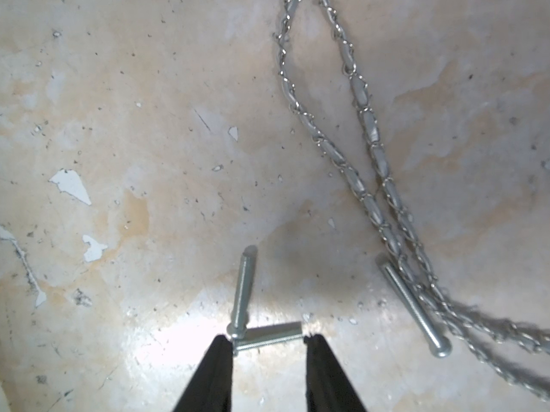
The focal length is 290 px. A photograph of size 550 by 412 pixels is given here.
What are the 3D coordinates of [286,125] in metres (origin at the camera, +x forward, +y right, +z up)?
(0.121, 0.004, 0.032)

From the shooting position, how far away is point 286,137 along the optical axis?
12.2cm

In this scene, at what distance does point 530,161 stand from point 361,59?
0.078m

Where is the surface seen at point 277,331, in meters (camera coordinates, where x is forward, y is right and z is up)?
(0.131, 0.001, -0.051)

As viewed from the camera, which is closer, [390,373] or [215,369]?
[215,369]

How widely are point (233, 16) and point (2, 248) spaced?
144 millimetres

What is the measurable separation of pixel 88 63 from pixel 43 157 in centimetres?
4.5

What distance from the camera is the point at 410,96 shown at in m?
0.121

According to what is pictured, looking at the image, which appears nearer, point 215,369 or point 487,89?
point 215,369

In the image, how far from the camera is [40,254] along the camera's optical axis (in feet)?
0.413

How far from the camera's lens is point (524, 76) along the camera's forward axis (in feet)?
0.397

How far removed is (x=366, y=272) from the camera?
129mm

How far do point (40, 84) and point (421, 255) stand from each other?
17.8 centimetres

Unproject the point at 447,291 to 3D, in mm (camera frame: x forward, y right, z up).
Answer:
(130, 72, -33)

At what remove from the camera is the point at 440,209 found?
0.414 feet

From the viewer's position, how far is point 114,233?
4.93 inches

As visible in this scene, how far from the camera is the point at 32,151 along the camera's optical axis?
120 millimetres

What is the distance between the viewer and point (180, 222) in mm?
125

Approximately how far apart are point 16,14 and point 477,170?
8.16 inches

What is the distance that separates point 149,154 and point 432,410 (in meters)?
0.162

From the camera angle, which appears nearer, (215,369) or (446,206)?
(215,369)
